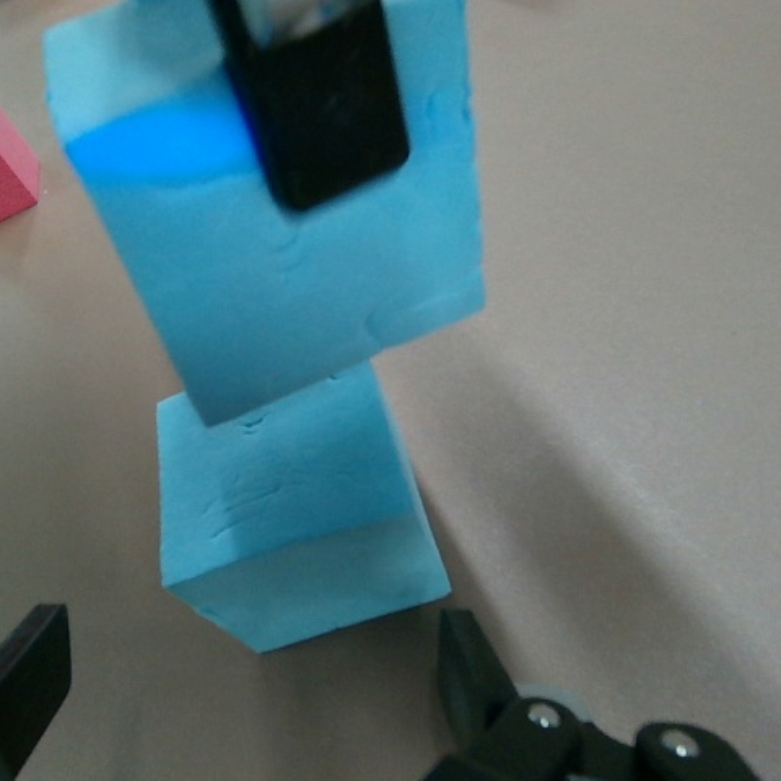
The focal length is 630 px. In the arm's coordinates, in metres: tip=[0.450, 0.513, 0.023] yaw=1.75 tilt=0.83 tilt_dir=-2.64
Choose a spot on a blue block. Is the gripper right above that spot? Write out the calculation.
Blue block: at (295, 536)
Spot straight below the gripper: (304, 656)
Gap right in the picture ≈ 0.017 m
Gap up in the picture ≈ 0.011 m
Picture right, in the arm's axes = (cos(yaw), sin(yaw)) = (cos(1.75), sin(1.75)) = (-0.178, 0.984)
Picture up, in the arm's axes = (-sin(yaw), cos(yaw)) = (-0.984, -0.178)
Move = gap right × picture right + gap up × picture up = 0.017 × (-0.178, 0.984) + 0.011 × (-0.984, -0.178) = (-0.014, 0.015) m
New position = tip + move = (0.450, 0.513) + (-0.014, 0.015) = (0.436, 0.528) m
Distance to move = √((-0.014)² + 0.015²) = 0.021 m
Lined up (within 0.02 m)? 0.021 ≥ 0.02, so no
